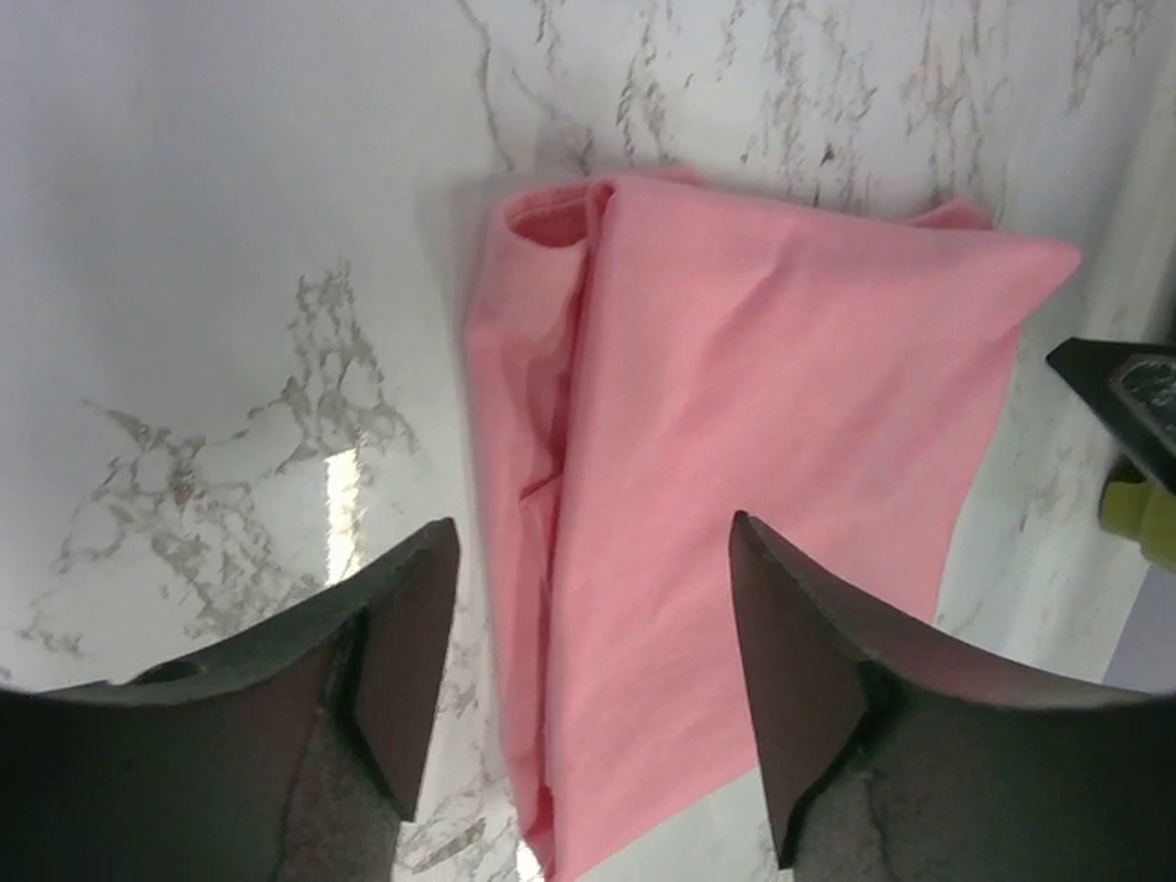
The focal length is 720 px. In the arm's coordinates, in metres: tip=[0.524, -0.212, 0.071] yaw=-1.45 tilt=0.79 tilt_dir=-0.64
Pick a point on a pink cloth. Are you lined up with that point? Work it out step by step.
Pink cloth: at (691, 353)
Where the gripper would land, going straight down: (483, 463)
Error right in the image ~ 0.054 m
Error up in the image ~ 0.026 m
Image right, in the arm's axes = (cos(yaw), sin(yaw)) = (cos(-1.45), sin(-1.45)) = (0.121, -0.993)
Image up, in the arm's axes = (-sin(yaw), cos(yaw)) = (0.993, 0.121)
Move = error right * image right + error up * image up = 0.054 * (0.121, -0.993) + 0.026 * (0.993, 0.121) = (0.032, -0.050) m
Goal = tip + move = (0.524, -0.212) + (0.032, -0.050) = (0.556, -0.262) m
Length of the move = sqrt(0.032**2 + (-0.050)**2) = 0.059 m
Lined up (within 0.02 m)? 0.059 >= 0.02, so no
